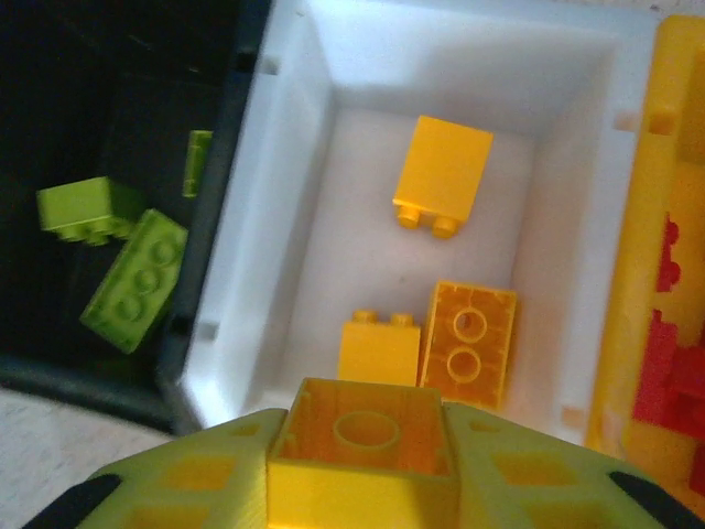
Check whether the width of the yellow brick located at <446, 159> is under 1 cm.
Nope
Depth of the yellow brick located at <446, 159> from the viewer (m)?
0.177 m
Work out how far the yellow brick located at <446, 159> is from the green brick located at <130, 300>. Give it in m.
0.163 m
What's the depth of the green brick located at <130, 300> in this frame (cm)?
21.1 cm
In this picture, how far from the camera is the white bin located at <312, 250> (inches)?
8.3 in
